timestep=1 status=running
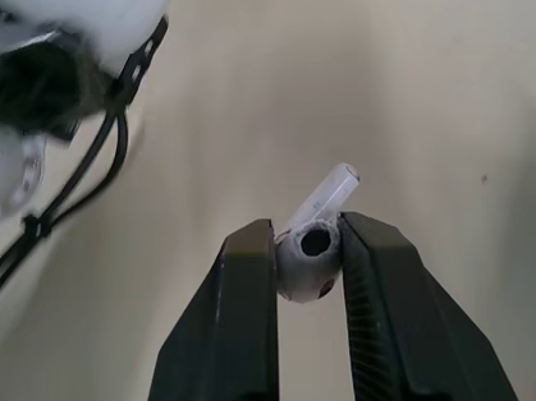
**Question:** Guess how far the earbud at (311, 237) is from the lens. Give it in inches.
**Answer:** about 3.8 in

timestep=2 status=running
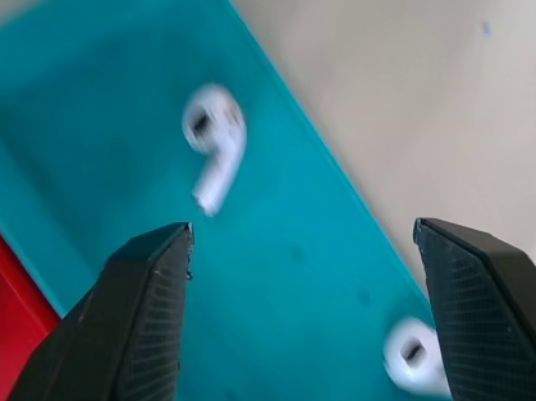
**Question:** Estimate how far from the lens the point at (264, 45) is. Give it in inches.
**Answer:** about 6.7 in

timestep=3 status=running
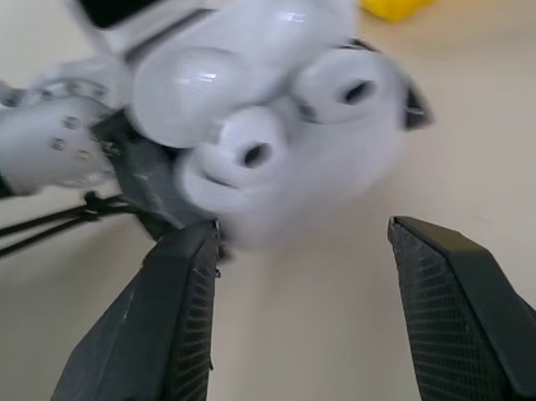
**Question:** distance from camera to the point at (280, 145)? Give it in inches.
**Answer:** about 5.0 in

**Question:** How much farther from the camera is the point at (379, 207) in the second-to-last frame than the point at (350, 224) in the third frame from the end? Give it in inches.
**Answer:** 3.4 in

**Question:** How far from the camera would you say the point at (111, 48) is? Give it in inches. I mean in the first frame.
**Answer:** about 6.4 in

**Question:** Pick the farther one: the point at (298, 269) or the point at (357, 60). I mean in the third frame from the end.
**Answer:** the point at (357, 60)

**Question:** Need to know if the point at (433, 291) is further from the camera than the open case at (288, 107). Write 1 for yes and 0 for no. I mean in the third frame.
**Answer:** 0

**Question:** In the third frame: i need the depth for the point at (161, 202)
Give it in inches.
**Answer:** about 5.8 in

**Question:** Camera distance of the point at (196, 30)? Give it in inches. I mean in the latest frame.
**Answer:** about 4.8 in

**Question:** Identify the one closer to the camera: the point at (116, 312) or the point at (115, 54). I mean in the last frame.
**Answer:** the point at (116, 312)

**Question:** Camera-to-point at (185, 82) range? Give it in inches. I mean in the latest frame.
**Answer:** about 4.8 in

